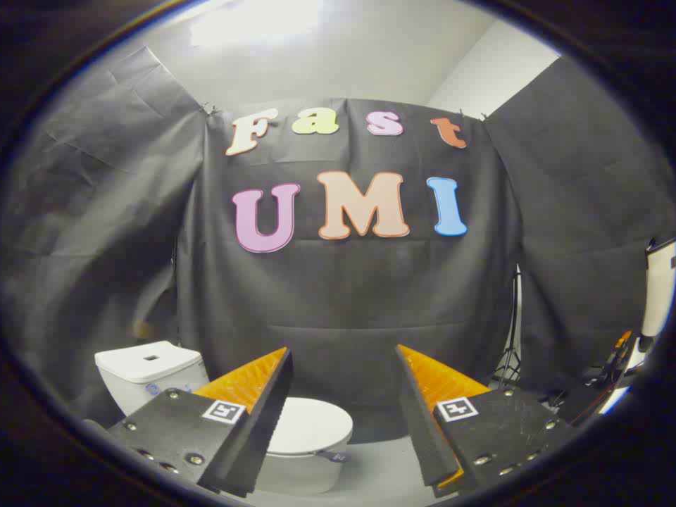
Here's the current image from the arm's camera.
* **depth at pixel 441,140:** 97 cm
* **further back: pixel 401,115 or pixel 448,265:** Pixel 401,115
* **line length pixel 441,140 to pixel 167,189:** 132 cm
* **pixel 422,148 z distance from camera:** 95 cm
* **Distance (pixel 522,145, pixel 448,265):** 91 cm
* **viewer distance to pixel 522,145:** 79 cm
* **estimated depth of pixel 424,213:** 88 cm
